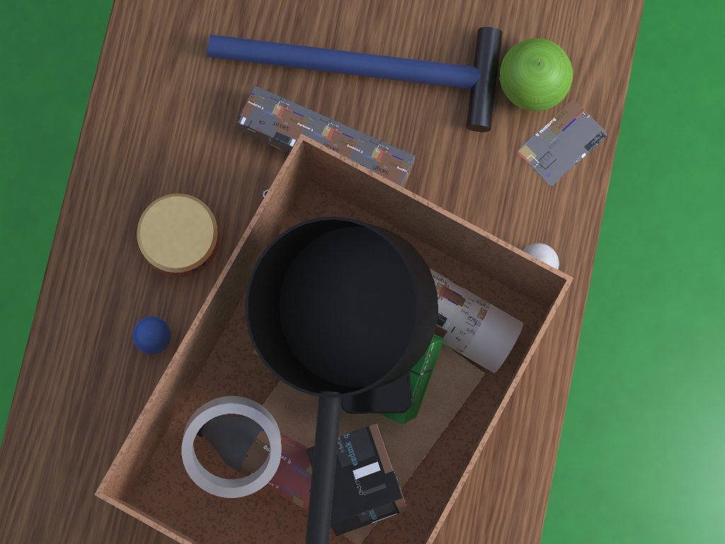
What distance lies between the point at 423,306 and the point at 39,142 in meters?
1.30

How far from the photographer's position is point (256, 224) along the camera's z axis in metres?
1.65

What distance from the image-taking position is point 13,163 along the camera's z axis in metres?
2.73

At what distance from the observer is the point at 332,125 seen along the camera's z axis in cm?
179.9

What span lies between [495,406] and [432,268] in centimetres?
16.1

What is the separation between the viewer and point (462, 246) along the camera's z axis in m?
1.73

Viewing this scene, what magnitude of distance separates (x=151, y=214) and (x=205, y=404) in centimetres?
24.0

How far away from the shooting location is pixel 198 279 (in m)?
1.81

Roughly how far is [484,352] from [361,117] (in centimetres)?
30.0

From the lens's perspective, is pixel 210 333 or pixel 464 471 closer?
pixel 464 471

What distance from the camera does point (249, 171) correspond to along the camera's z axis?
1.83 meters

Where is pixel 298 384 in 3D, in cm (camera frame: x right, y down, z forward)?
(-6.1, 10.7, 160.8)

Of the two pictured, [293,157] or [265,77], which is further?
[265,77]

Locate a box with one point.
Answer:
(363, 482)

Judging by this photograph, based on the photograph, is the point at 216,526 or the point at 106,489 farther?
the point at 216,526

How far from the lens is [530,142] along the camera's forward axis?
183.3cm

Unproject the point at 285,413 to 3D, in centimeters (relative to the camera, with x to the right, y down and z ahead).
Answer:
(-7.9, 14.5, 174.7)

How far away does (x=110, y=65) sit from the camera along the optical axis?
185.2 centimetres
